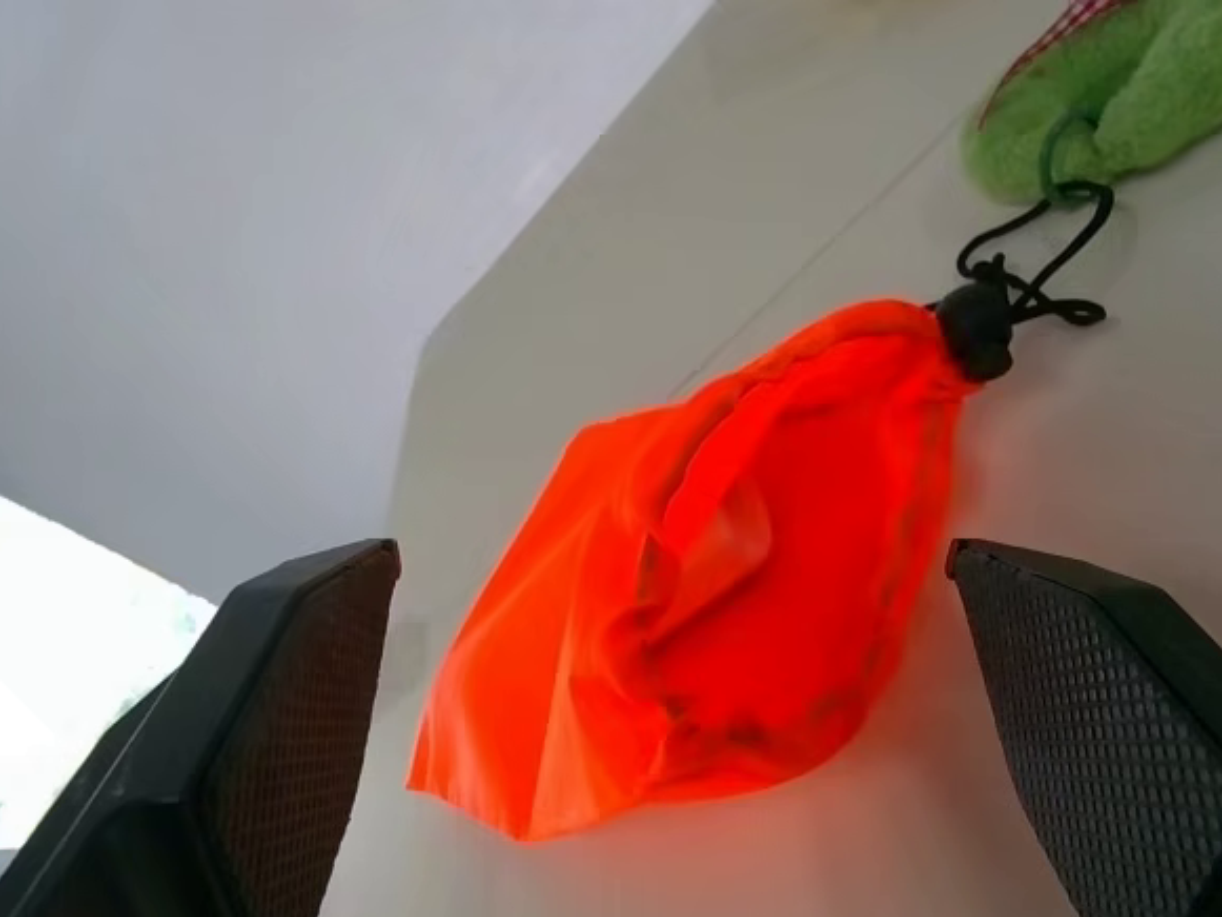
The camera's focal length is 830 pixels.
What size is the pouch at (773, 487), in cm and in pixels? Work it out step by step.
Actual size ≈ 14.2 cm
Endpoints: (564, 836), (886, 300)
Size in the image = sqrt((886 - 564)^2 + (836 - 300)^2) = 625 px
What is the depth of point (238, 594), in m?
0.077
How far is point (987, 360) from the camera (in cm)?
17.7
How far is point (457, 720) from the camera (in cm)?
25.1
